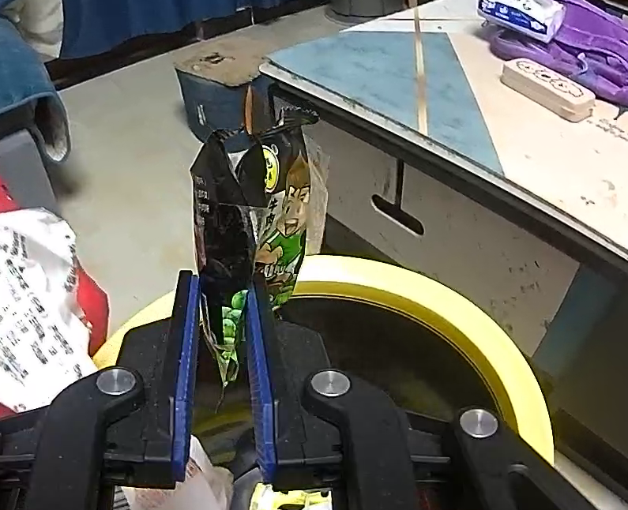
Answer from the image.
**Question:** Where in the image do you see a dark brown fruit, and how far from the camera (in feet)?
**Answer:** The camera can't see the dark brown fruit from here.

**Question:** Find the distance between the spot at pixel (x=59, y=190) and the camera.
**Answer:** 4.0 ft.

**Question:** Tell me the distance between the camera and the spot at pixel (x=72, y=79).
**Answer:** 5.8 ft.

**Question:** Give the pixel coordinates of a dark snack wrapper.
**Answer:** (x=257, y=219)

